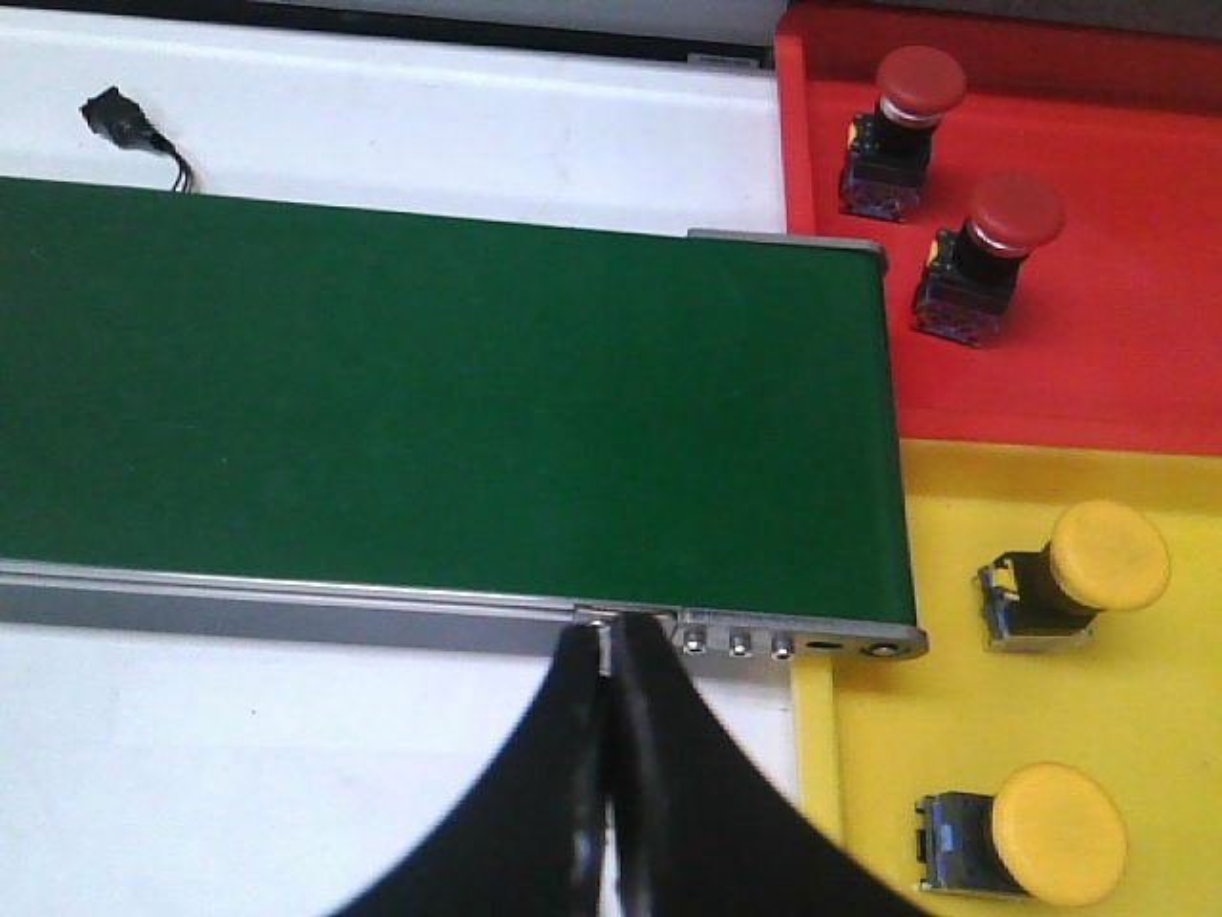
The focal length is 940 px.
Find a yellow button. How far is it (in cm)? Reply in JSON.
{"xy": [1058, 830], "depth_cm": 26.4}
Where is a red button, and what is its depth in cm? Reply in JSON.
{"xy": [919, 77], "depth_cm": 40.2}
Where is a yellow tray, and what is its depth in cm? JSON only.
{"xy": [1121, 707], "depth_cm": 35.8}
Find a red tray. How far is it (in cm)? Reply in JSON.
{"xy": [1104, 362], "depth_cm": 43.2}
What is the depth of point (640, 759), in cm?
8.3
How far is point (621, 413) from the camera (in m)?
0.330
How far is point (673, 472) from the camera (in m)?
0.321
